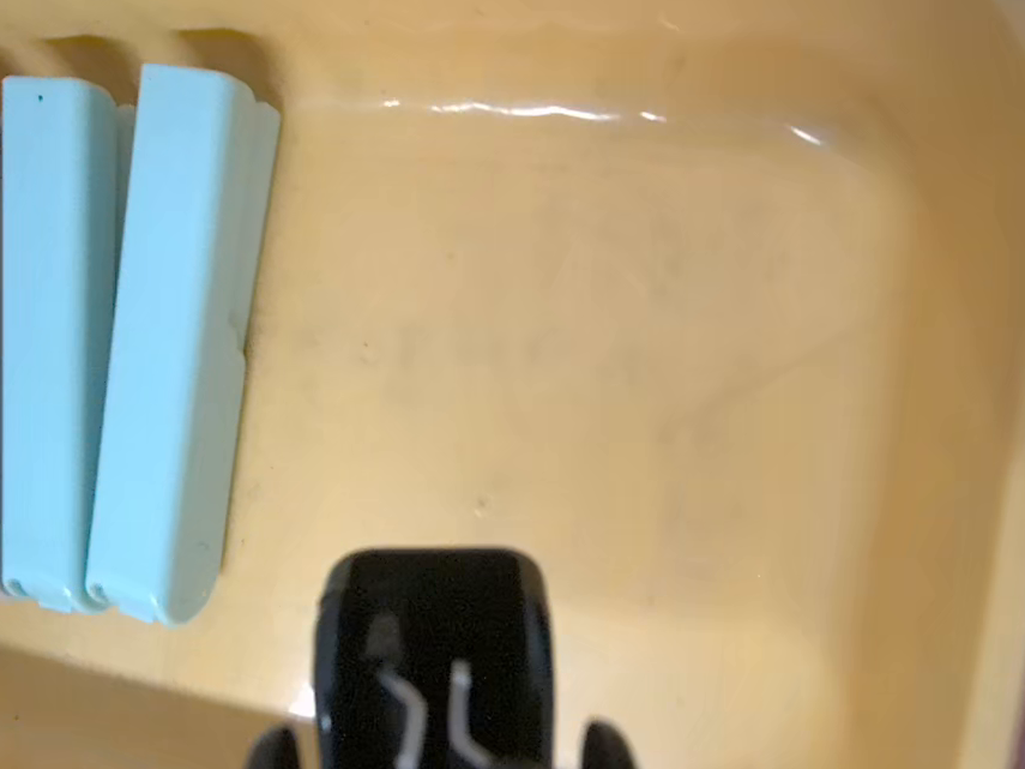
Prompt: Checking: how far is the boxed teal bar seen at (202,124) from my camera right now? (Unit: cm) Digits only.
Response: 20.2

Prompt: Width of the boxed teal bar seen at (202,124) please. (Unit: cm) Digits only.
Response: 3.4

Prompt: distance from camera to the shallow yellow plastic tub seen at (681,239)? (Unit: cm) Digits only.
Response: 20.8

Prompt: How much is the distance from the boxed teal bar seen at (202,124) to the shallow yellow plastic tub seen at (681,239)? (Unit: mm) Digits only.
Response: 124

